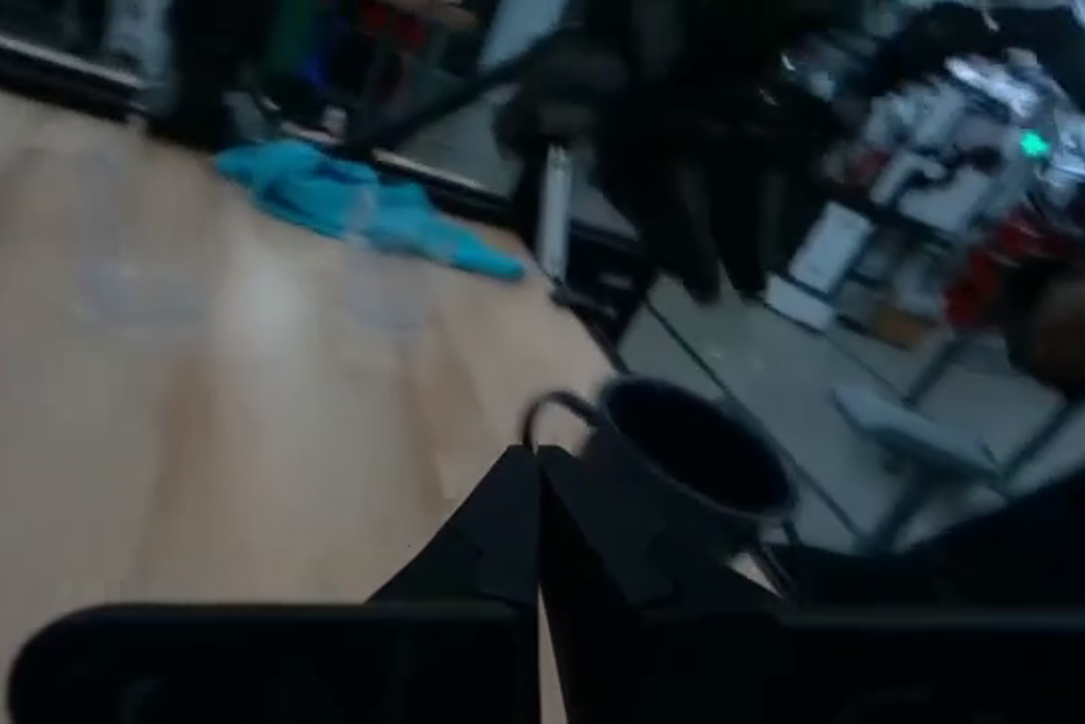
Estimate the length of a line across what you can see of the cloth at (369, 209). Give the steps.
True size ~ 31.0 cm
Endpoints: (222, 153), (522, 269)
Size in pixels = sqrt((522 - 222)**2 + (269 - 153)**2) = 322 px
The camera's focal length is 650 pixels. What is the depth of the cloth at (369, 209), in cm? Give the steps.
Distance from the camera = focal length * true size / size in pixels = 650 * 31.0 / 322 = 62.6 cm
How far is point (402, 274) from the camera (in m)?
0.569
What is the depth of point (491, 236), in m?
0.766
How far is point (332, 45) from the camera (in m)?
3.438
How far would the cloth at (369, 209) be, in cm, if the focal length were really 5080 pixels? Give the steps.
Distance from the camera = focal length * true size / size in pixels = 5080 * 31.0 / 322 = 489.1 cm
